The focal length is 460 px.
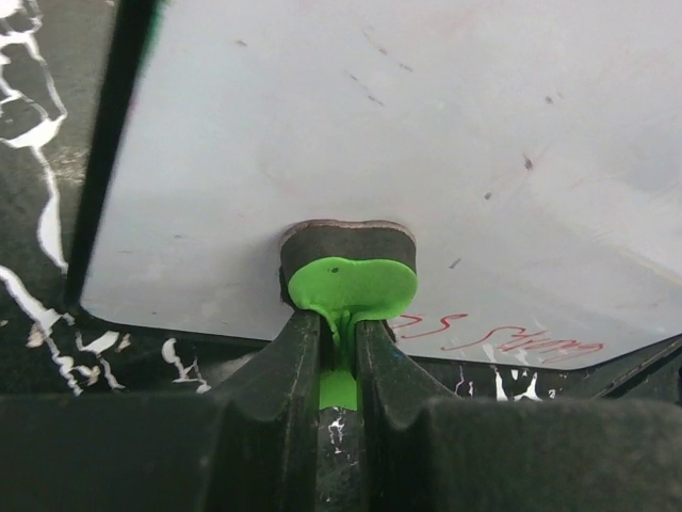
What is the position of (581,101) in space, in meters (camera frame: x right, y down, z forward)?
(0.053, -0.034, 0.102)

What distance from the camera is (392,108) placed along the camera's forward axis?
98 millimetres

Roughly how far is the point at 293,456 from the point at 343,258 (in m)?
0.058

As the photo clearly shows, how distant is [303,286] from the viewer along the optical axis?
0.122 metres

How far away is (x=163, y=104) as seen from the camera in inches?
3.61

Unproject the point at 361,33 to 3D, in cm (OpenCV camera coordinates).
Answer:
(0.4, -4.0, 8.4)

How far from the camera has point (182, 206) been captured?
0.117 m

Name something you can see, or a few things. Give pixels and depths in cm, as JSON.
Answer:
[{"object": "green eraser", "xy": [348, 275], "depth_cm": 12.0}]

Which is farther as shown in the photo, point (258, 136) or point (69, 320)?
point (69, 320)

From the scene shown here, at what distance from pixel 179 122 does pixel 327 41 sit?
0.035 metres

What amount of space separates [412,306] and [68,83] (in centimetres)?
14.9

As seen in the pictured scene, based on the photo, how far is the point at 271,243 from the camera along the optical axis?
13.3 cm

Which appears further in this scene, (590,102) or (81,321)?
(81,321)

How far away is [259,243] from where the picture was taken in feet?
0.436

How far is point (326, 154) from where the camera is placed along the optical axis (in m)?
0.107

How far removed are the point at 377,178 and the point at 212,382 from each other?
0.119m

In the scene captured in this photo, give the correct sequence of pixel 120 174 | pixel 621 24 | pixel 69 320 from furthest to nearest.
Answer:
pixel 69 320
pixel 120 174
pixel 621 24

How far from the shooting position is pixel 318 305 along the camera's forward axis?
126 mm
